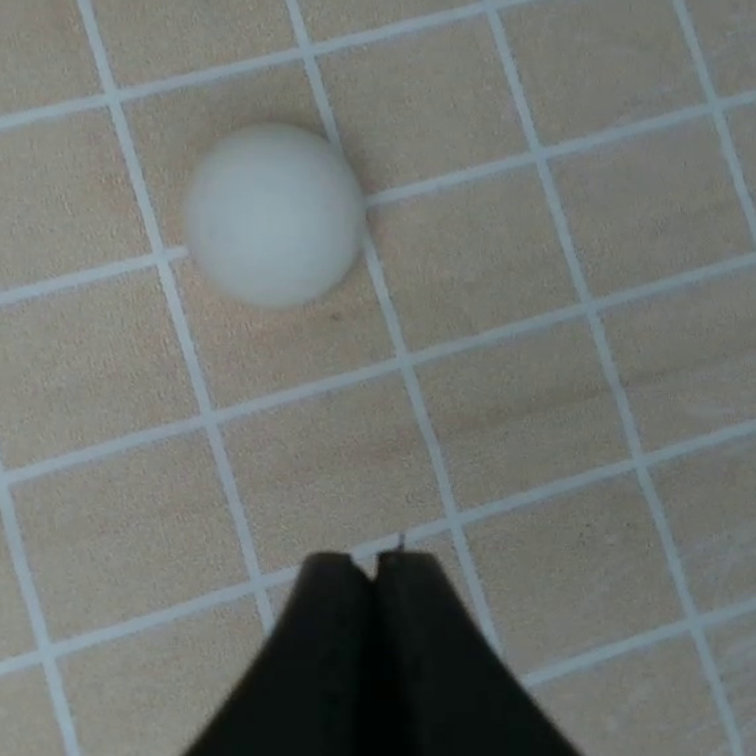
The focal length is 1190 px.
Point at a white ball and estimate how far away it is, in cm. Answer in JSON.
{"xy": [277, 223], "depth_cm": 24.8}
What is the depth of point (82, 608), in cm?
26.3
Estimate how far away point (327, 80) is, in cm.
29.0
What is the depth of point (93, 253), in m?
0.28
